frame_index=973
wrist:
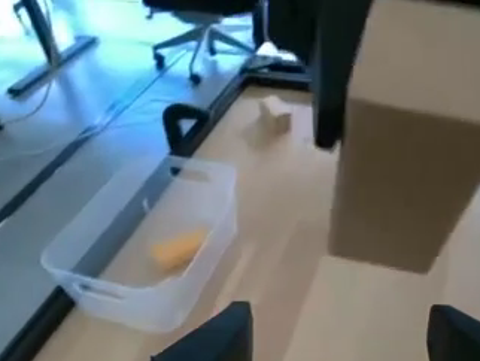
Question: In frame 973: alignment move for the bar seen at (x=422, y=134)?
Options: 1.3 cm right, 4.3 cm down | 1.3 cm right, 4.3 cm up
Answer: 1.3 cm right, 4.3 cm up

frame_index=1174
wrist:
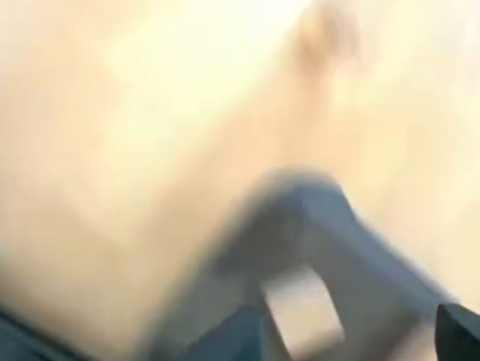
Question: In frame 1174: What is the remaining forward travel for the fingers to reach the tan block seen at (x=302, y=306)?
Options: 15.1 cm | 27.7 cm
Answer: 15.1 cm

